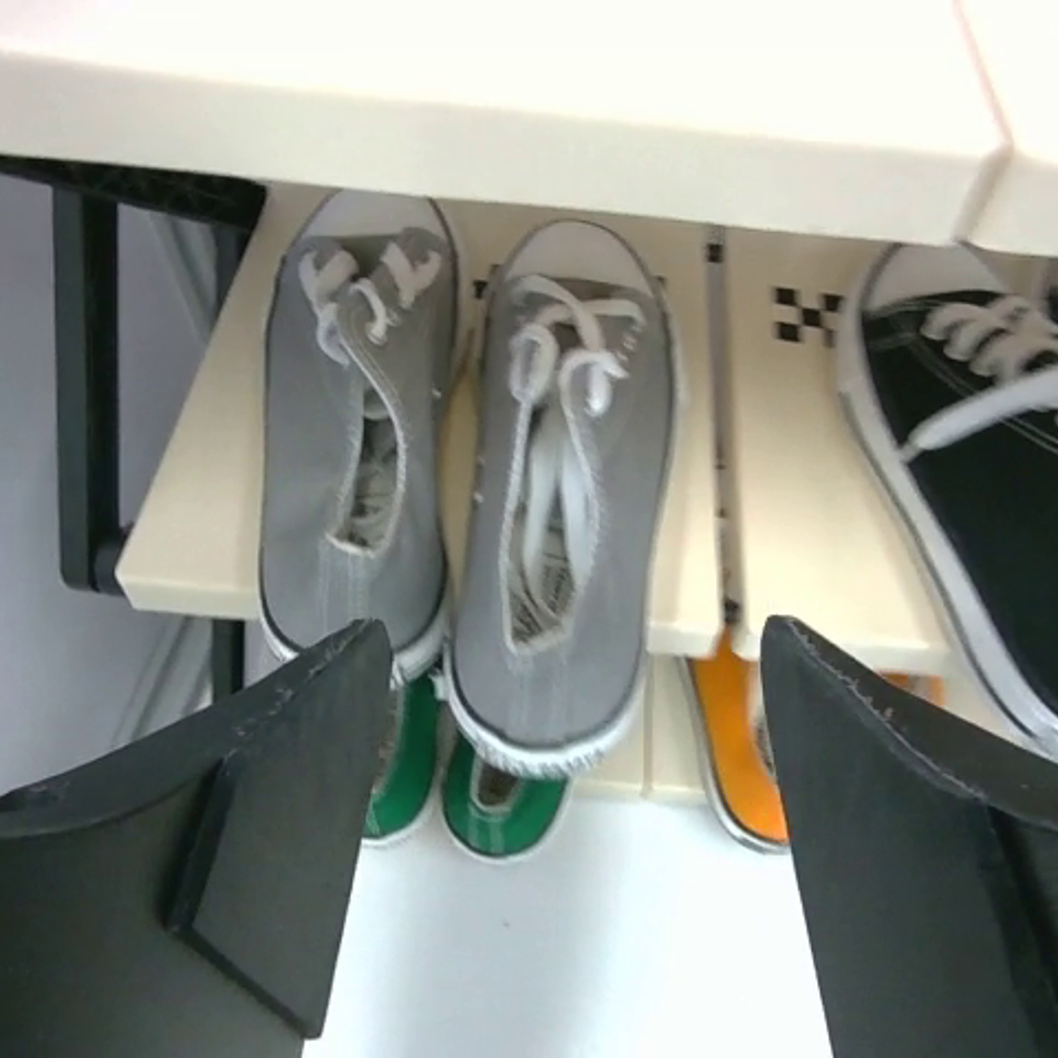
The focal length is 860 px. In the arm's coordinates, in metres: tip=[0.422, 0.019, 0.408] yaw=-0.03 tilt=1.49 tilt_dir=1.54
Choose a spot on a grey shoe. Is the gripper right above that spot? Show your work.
Grey shoe: at (578, 358)
Spot straight below the gripper: (522, 981)
Gap right in the picture ~ 0.006 m
Gap up in the picture ~ 0.144 m
Picture right, in the arm's axes = (cos(yaw), sin(yaw)) = (cos(-0.03), sin(-0.03)) = (1.000, -0.030)
Picture up, in the arm's axes = (-sin(yaw), cos(yaw)) = (0.030, 1.000)
Move = gap right * picture right + gap up * picture up = 0.006 * (1.000, -0.030) + 0.144 * (0.030, 1.000) = (0.010, 0.144) m
Target = tip + move = (0.422, 0.019) + (0.010, 0.144) = (0.432, 0.163) m
Distance to move = sqrt(0.010**2 + 0.144**2) = 0.144 m
Lined up (within 0.02 m)? 0.144 >= 0.02, so no
